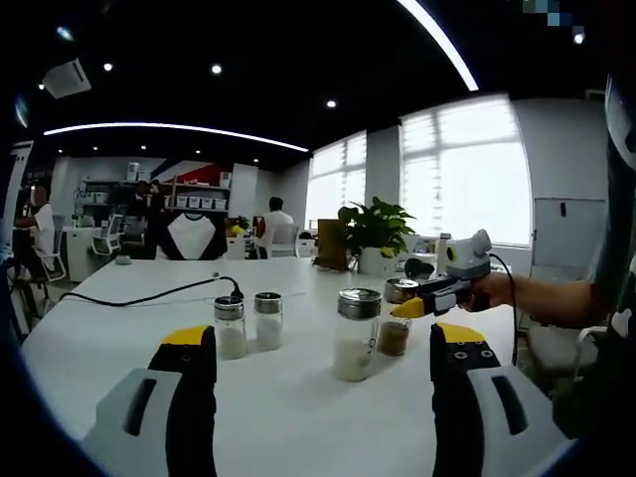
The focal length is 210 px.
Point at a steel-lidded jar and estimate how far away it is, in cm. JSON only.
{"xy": [268, 302], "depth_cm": 29.2}
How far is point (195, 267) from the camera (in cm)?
77.8
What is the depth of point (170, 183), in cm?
375.7
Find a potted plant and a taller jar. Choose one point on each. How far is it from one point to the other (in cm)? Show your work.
Potted plant: pixel (376, 228), depth ≈ 91.4 cm
Taller jar: pixel (359, 303), depth ≈ 22.3 cm
Difference across the image ≈ 21.9 cm
Depth difference = 91.4 - 22.3 = 69.1 cm
Total distance = sqrt(difference across the image^2 + depth difference^2) = sqrt(21.9^2 + 69.1^2) = 72.5 cm
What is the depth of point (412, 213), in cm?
248.0
